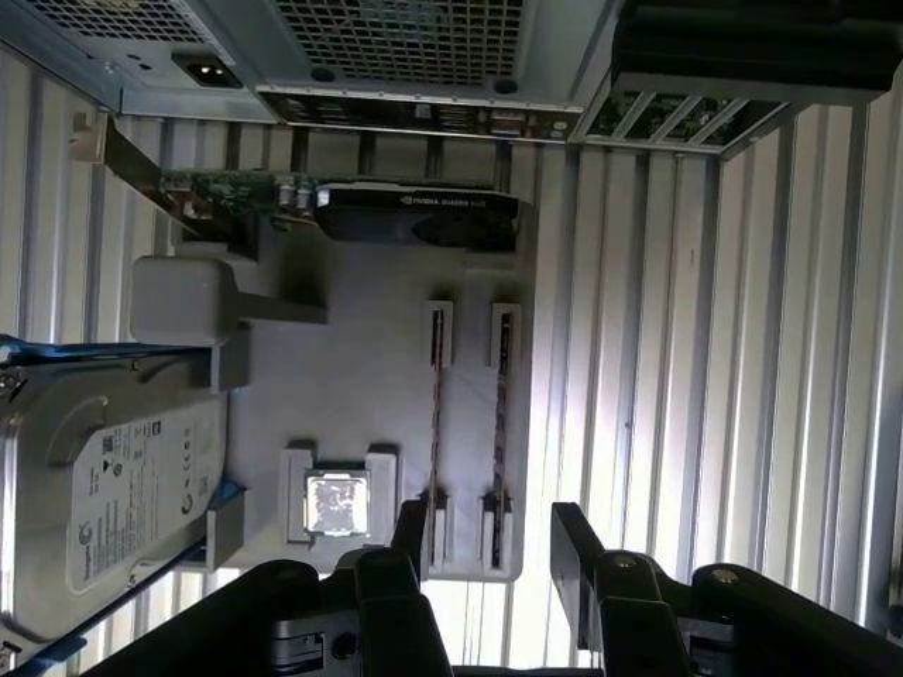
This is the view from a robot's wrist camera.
Q1. Would the hard drive seen at 114,443 appear on the left or right if this photo were shown unmirrored?
A1. Left.

Q2. Is the hard drive seen at 114,443's center x pixel coordinate less than the small square silver processor chip seen at 336,494's?
A2. Yes.

